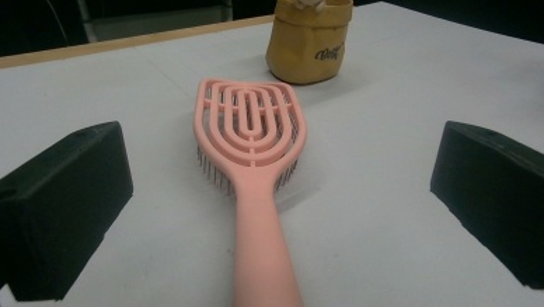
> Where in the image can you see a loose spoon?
no loose spoon visible
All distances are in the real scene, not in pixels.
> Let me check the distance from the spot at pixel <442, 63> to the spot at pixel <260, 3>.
170.0 centimeters
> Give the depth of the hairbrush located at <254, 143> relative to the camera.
18.6 centimeters
